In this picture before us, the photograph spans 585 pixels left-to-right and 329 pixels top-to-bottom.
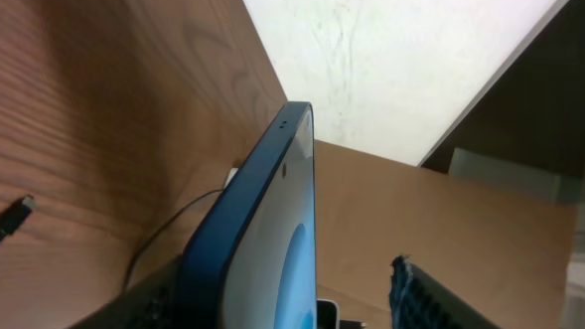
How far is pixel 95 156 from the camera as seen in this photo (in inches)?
11.59

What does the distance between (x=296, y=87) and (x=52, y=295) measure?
0.54 meters

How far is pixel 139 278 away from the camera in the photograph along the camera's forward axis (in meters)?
0.42

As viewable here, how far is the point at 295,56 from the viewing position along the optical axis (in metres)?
0.56

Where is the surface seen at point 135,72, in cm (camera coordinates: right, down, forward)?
(-15.0, -8.8, 30.9)

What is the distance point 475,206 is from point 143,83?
0.87 metres

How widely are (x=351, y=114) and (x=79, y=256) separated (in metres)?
0.58

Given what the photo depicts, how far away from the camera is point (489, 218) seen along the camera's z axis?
2.796 feet

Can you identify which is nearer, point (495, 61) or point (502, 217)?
point (495, 61)

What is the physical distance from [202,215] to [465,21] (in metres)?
0.46

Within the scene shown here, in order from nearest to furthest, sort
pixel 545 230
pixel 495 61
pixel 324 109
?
1. pixel 495 61
2. pixel 324 109
3. pixel 545 230

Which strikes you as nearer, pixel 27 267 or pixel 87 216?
pixel 27 267

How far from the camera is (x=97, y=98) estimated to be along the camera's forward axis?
27.7 cm

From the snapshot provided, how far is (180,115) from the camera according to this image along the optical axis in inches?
15.54

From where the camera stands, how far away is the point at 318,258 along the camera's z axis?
93.5 centimetres

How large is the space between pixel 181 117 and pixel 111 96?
11.0 cm

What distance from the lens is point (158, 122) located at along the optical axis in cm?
36.1

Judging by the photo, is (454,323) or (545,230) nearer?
(454,323)

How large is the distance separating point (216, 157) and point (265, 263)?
1.387ft

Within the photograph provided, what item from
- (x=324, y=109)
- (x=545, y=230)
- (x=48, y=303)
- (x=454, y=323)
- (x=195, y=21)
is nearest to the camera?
(x=454, y=323)

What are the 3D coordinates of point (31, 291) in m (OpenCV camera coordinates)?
(-0.220, 0.107, 0.272)

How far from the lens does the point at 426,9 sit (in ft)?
1.18

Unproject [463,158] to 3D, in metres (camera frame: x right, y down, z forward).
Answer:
(0.506, -0.018, 0.944)
